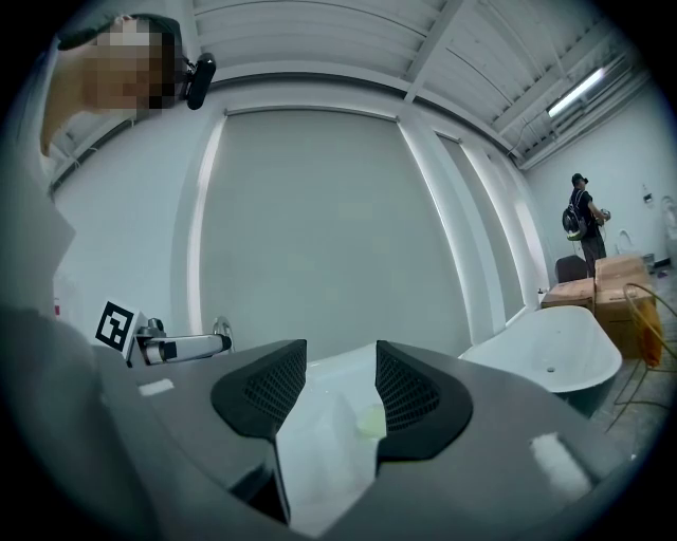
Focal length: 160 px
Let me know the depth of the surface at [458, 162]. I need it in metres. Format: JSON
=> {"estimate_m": 1.410}
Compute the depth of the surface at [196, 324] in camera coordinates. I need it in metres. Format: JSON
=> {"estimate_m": 0.547}
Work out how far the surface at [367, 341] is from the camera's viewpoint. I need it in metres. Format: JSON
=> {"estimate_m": 0.743}
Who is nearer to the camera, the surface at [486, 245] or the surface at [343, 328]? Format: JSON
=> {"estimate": "surface at [343, 328]"}
